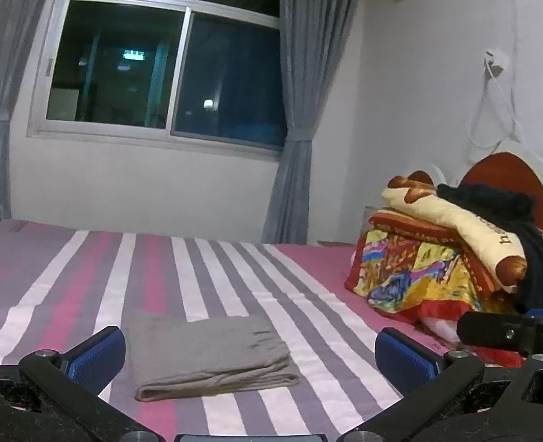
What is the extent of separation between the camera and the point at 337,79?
2.388 m

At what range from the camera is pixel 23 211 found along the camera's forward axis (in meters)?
1.771

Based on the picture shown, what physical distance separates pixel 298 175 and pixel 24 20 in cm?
186.0

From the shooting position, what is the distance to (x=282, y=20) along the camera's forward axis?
216.4 cm

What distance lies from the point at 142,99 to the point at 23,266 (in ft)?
4.490

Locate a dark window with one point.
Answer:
(170, 38)

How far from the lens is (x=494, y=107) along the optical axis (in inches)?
52.92

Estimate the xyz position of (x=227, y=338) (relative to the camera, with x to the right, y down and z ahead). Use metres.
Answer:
(-0.087, 0.235, 0.736)

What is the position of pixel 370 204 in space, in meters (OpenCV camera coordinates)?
(0.595, -0.103, 2.248)

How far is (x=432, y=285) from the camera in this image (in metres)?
0.957

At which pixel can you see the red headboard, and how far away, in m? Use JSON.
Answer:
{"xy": [502, 171], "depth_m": 1.230}

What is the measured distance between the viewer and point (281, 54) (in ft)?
7.293

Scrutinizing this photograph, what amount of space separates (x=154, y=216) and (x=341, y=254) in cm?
105.7

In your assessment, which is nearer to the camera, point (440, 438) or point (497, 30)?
point (440, 438)

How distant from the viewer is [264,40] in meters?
2.222

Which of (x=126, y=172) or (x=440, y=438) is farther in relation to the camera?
(x=126, y=172)

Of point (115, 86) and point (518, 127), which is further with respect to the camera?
point (115, 86)

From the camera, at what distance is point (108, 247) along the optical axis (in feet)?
4.191

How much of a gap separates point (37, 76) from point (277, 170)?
1.539 metres
